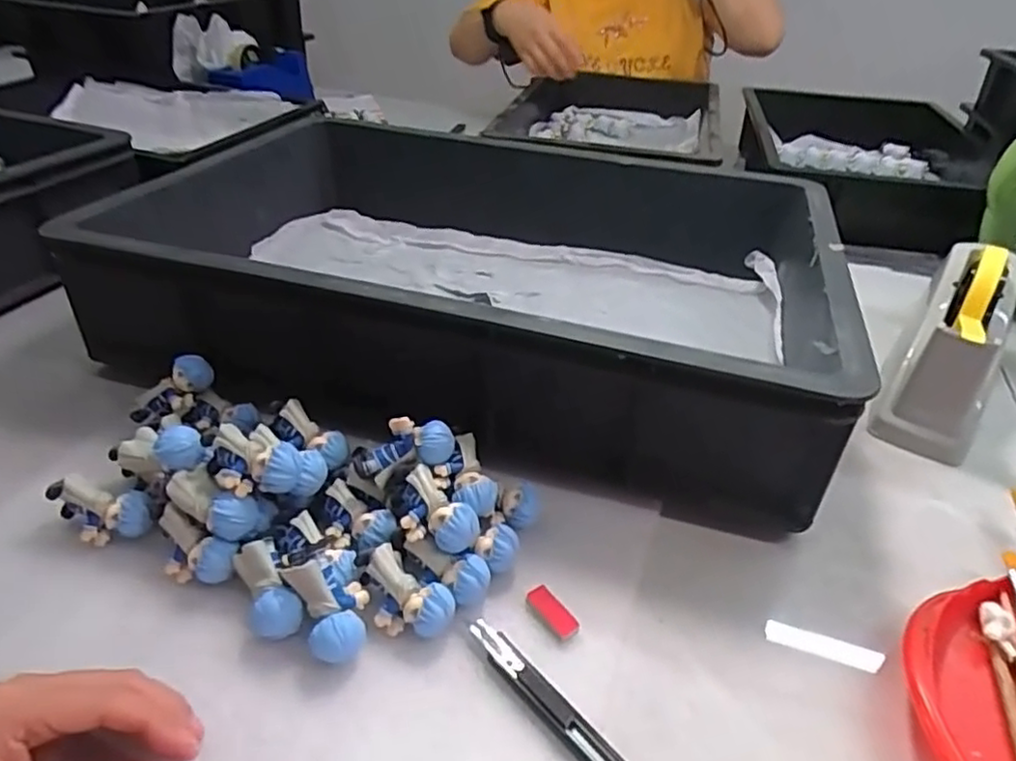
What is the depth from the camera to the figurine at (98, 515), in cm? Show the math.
Edge pixels: (44, 496), (153, 521)
Physical span across the view ≈ 6.9 cm
Span in the image = sqrt((153 - 44)^2 + (521 - 496)^2) = 112 px
Focal length ≈ 660 px
Distance = focal length * physical span / span in the image = 660 * 6.9 / 112 = 40.7 cm
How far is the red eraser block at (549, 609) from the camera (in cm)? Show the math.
Edge pixels: (530, 589), (573, 636)
Physical span across the view ≈ 3.7 cm
Span in the image = sqrt((573 - 530)^2 + (636 - 589)^2) = 64 px
Distance = focal length * physical span / span in the image = 660 * 3.7 / 64 = 38.2 cm
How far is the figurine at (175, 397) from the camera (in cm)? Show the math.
Edge pixels: (130, 414), (220, 414)
Physical span across the view ≈ 6.6 cm
Span in the image = 220 - 130 = 90 px
Distance = focal length * physical span / span in the image = 660 * 6.6 / 90 = 48.4 cm
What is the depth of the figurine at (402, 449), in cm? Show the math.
Edge pixels: (351, 466), (453, 432)
Physical span across the view ≈ 6.7 cm
Span in the image = sqrt((453 - 351)^2 + (466 - 432)^2) = 108 px
Distance = focal length * physical span / span in the image = 660 * 6.7 / 108 = 40.9 cm
